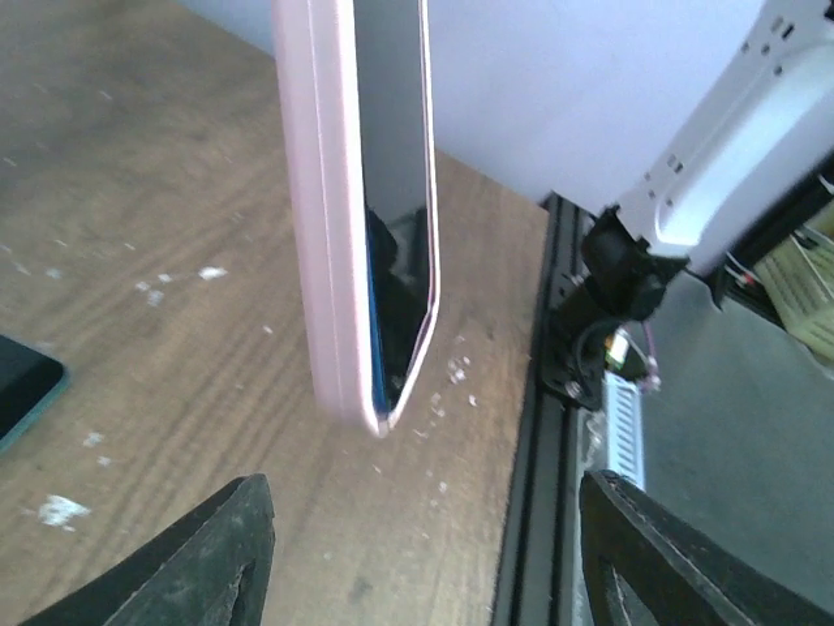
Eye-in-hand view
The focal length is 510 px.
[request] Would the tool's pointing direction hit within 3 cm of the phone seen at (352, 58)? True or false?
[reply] false
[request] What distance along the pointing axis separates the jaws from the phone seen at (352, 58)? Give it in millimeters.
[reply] 12 mm
